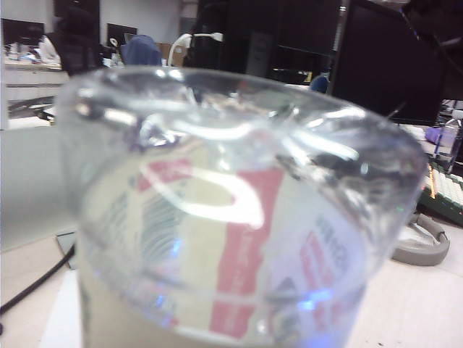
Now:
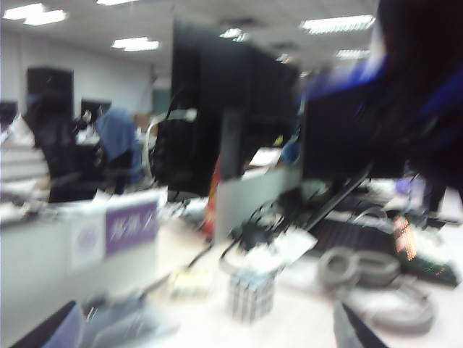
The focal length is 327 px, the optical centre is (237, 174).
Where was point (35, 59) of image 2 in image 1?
out of view
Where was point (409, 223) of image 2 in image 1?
[435, 167]
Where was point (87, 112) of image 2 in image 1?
[113, 39]
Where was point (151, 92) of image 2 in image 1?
[178, 21]
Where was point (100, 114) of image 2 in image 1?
[125, 41]
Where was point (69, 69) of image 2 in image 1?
out of view
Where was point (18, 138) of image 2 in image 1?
[45, 60]
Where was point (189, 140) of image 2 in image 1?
[214, 64]
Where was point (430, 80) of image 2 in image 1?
moved
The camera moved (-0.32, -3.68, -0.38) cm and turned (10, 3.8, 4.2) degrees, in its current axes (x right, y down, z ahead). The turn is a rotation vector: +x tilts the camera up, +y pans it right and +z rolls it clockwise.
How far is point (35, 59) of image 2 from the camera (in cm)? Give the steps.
Same point in image 1: out of view, so can't triangulate
Depth ≈ 515.3 cm
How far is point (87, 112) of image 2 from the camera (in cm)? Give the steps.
Same point in image 1: (113, 39)
Lens distortion: small
With the camera's turn undone = (113, 39) rotated by (-10, -3.8, -4.2) degrees = (87, 109)
Parallax in y = 109 - 112 = -3 px, too small to triangulate
Depth ≈ 453.1 cm
